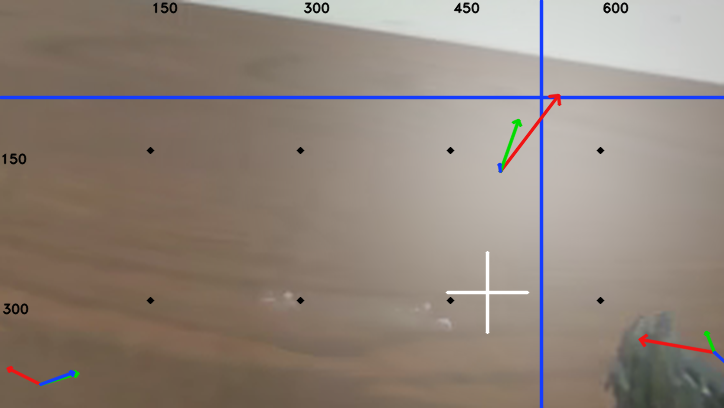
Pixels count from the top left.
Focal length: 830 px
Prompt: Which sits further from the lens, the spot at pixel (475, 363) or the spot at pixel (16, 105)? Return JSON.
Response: {"result": "spot at pixel (16, 105)"}

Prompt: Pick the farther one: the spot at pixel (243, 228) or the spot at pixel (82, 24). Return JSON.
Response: {"result": "spot at pixel (82, 24)"}

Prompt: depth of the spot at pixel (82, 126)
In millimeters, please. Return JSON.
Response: {"result_mm": 434}

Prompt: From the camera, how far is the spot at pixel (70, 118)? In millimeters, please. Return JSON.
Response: {"result_mm": 436}

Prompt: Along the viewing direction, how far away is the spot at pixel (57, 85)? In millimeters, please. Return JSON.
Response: {"result_mm": 464}

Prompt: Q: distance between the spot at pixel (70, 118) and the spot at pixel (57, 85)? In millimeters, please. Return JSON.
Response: {"result_mm": 40}

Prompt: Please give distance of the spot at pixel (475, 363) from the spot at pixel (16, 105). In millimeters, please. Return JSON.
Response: {"result_mm": 275}

